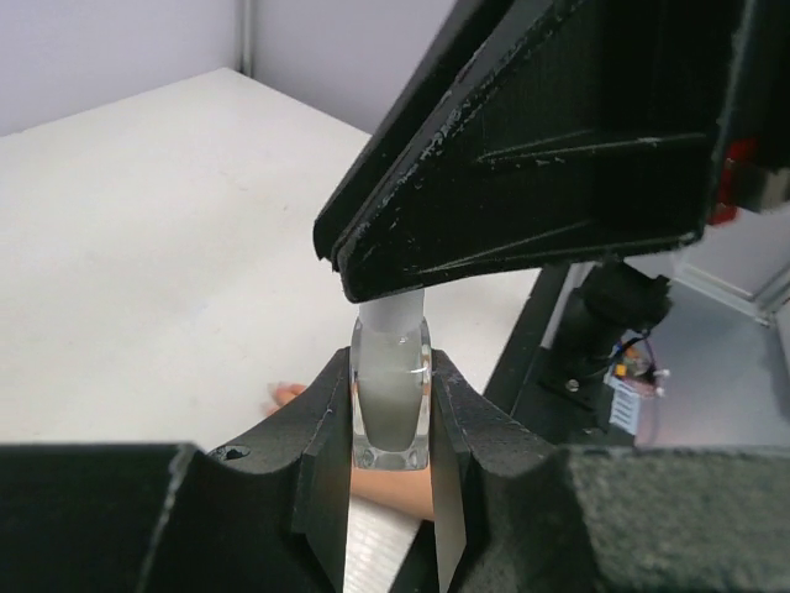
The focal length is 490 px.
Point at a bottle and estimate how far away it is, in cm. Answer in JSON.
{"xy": [390, 340], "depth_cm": 12.2}
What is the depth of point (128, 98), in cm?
76.5
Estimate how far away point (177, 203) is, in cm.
62.1
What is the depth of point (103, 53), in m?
0.70
